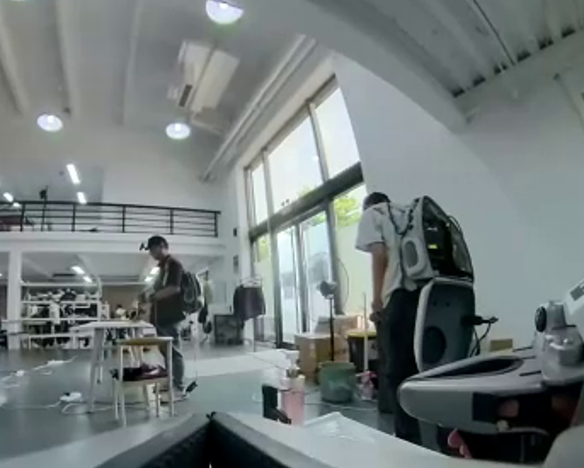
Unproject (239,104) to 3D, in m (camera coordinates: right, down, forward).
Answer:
(-1.073, -3.035, 5.744)

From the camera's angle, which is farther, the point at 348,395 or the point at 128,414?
the point at 348,395

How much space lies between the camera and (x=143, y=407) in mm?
1579

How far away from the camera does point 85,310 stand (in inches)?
169.65

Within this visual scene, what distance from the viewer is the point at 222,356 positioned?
4020 mm

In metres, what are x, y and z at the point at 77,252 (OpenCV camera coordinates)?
(-4.626, 0.247, 4.332)

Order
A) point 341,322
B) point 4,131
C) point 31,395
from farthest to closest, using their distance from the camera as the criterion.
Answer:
1. point 4,131
2. point 341,322
3. point 31,395

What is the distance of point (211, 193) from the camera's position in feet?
22.75

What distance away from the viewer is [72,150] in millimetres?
4939

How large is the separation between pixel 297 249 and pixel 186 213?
3394 mm

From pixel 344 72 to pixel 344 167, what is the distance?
1393mm

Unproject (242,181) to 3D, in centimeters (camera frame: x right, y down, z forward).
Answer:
(-117.6, -133.4, 636.0)

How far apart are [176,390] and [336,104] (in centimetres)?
466.5

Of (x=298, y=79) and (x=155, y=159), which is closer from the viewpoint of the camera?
(x=298, y=79)

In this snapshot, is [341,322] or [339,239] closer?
[341,322]

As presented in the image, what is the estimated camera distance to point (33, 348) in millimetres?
3275

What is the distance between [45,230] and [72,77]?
3.66 metres

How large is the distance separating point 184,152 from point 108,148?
208.2cm

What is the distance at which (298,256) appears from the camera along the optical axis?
463.0cm

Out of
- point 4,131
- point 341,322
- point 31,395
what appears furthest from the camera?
point 4,131

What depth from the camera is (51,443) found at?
2.492 ft

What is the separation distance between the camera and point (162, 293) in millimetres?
1985

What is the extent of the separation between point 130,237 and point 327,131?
463.9cm
